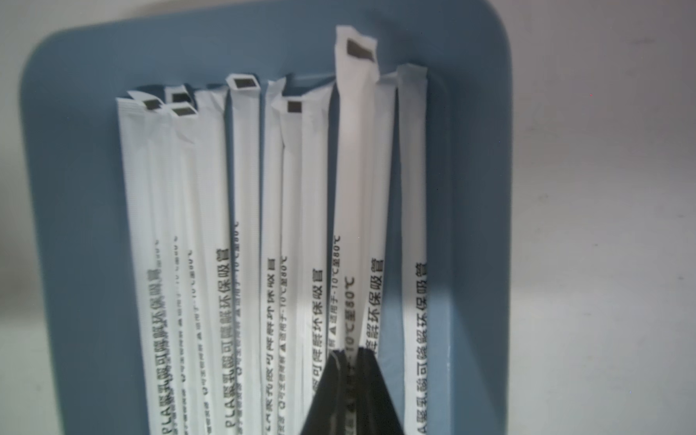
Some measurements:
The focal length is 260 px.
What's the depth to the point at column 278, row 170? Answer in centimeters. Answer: 12.6 cm.
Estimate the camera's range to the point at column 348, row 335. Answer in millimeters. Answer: 87 mm.
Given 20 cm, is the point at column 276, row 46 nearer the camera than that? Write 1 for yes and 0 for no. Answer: 1
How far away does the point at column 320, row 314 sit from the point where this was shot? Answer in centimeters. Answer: 13.1 cm.
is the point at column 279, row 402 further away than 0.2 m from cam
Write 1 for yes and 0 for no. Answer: 0
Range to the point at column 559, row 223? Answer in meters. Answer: 0.120 m.
